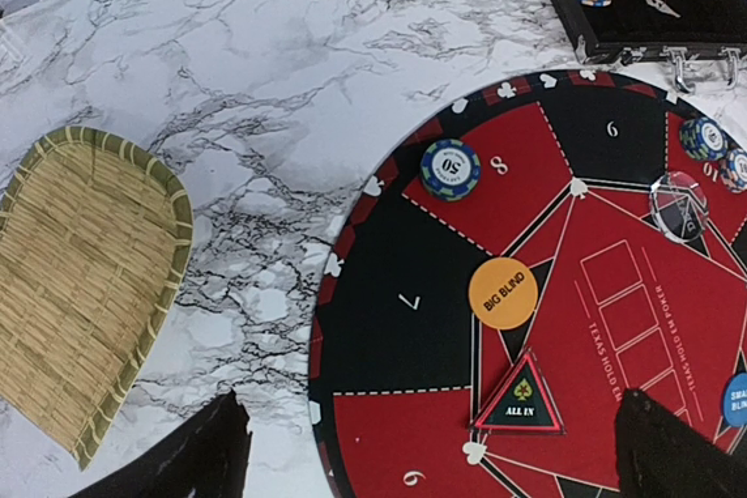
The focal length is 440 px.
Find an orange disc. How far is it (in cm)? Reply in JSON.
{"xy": [503, 285], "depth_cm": 28.7}
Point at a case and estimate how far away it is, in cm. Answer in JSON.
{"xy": [721, 26], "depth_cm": 39.6}
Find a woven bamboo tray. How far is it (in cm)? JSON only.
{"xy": [94, 213], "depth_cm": 25.3}
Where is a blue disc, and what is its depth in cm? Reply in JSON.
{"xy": [741, 399], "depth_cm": 28.5}
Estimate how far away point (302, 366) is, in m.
0.26
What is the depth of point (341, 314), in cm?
27.0
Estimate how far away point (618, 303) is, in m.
0.30
